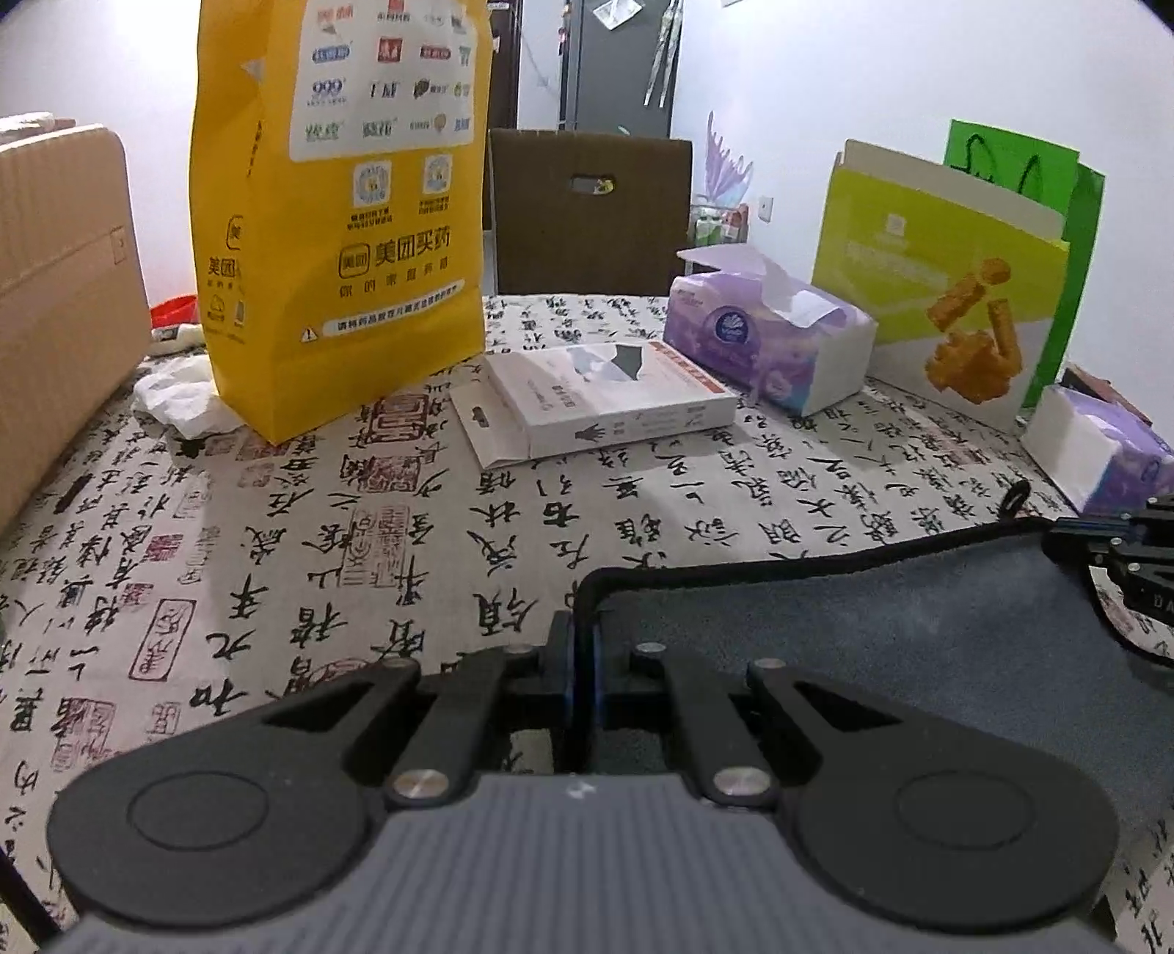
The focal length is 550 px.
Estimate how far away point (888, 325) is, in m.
0.39
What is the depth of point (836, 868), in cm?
4.1
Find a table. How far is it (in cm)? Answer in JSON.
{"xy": [293, 557], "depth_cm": 22.1}
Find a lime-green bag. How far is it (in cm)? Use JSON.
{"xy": [946, 279], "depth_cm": 33.9}
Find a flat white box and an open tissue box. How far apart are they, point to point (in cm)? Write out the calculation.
Flat white box: pixel (594, 404), depth ≈ 29.6 cm
Open tissue box: pixel (771, 338), depth ≈ 33.6 cm
Difference across the image ≈ 12.9 cm
Depth difference = 33.6 - 29.6 = 4.0 cm
Total distance = √(difference across the image² + depth difference²) = √(12.9² + 4.0²) = 13.5 cm
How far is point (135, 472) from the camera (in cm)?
25.8
